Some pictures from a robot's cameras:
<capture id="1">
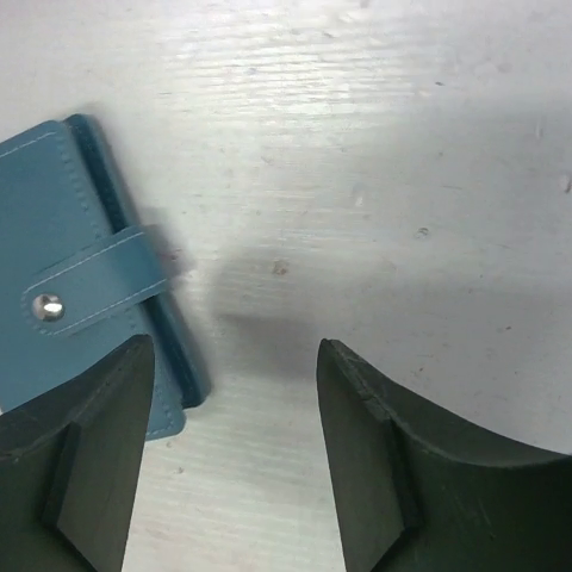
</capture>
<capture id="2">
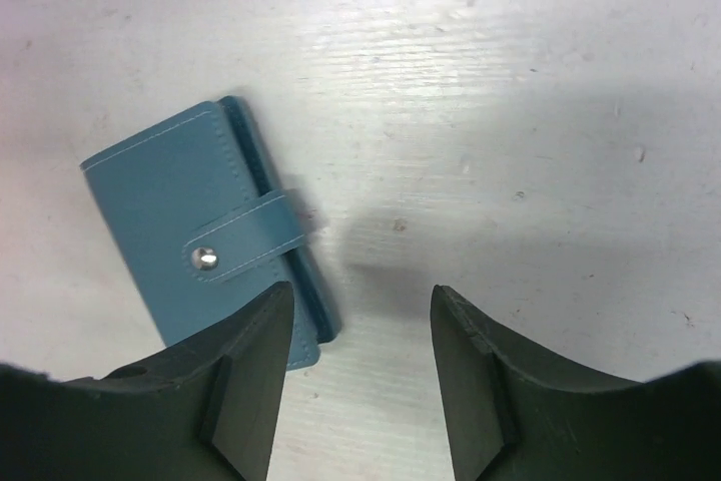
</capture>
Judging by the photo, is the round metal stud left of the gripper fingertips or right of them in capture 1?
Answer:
Left.
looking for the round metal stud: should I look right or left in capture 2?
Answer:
Left.
